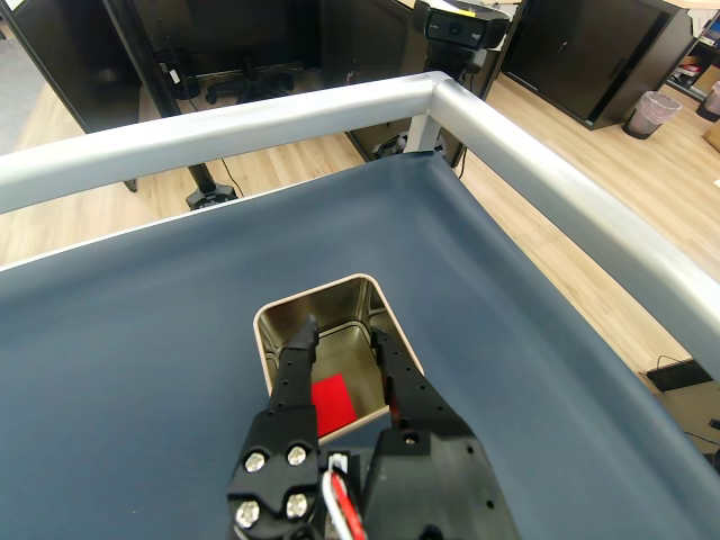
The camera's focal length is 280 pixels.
The distance between the lens and the spot at (443,260) is 27.1 centimetres.
The spot at (245,354) is at a depth of 21.1 centimetres.
Looking through the camera, the spot at (195,523) is about 16.3 centimetres away.
In camera coordinates, the spot at (71,426) has a depth of 17.8 centimetres.
